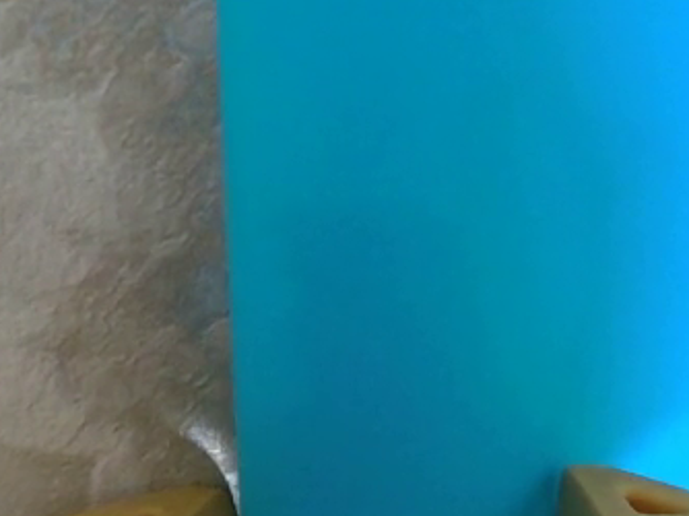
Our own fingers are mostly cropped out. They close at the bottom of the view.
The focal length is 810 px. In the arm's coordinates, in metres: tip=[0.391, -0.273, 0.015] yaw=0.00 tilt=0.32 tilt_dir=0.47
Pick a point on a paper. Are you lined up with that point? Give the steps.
Paper: pixel (549, 137)
Going straight down, the gripper lands at: (380, 505)
Error right in the image ≈ 0.016 m
Error up in the image ≈ 0.043 m
Image right, in the arm's axes = (cos(yaw), sin(yaw)) = (cos(0.00), sin(0.00)) = (1.000, 0.000)
Image up, in the arm's axes = (-sin(yaw), cos(yaw)) = (0.000, 1.000)
Move = error right × image right + error up × image up = 0.016 × (1.000, 0.000) + 0.043 × (0.000, 1.000) = (0.016, 0.043) m
Target = tip + move = (0.391, -0.273) + (0.016, 0.043) = (0.407, -0.230) m
Distance to move = √(0.016² + 0.043²) = 0.046 m
Lined up (within 0.02 m)? 0.046 ≥ 0.02, so no
